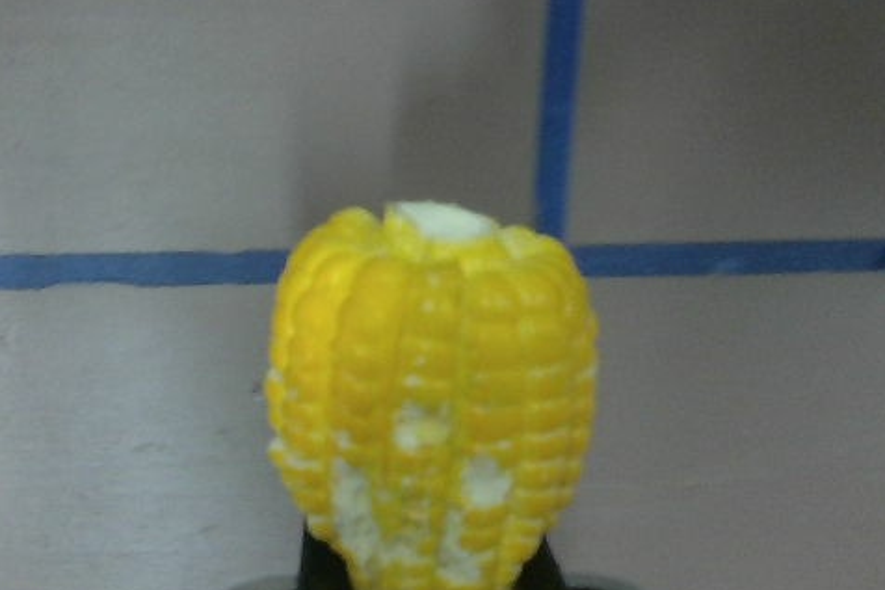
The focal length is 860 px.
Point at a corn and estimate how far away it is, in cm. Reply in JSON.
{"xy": [430, 382], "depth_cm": 13.2}
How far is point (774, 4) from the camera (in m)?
0.233
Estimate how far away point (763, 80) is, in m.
0.237
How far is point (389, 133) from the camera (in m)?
0.236
